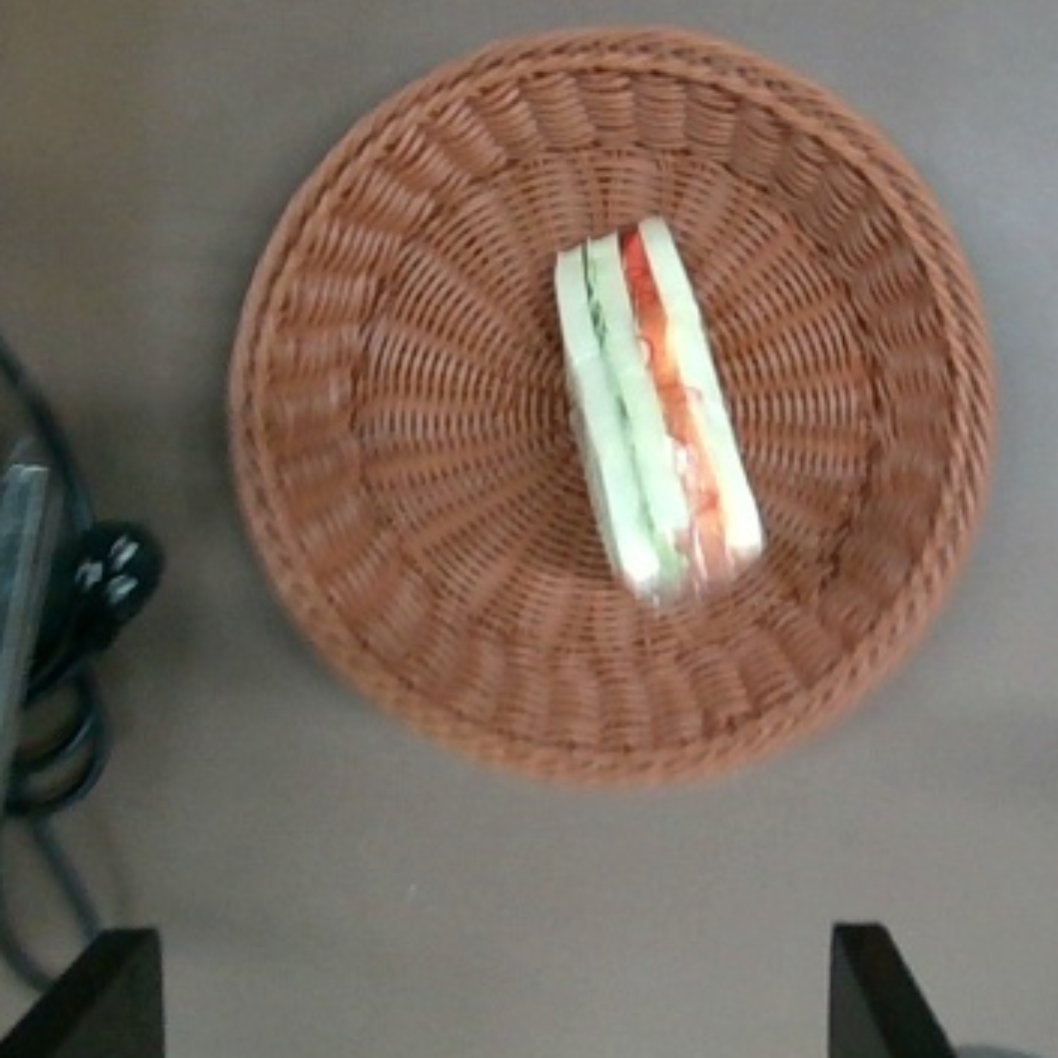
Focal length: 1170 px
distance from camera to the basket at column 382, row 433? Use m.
0.482 m or so.
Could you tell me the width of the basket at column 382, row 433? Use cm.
My estimate is 29.3 cm.
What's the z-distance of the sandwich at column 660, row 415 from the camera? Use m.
Maybe 0.404 m.
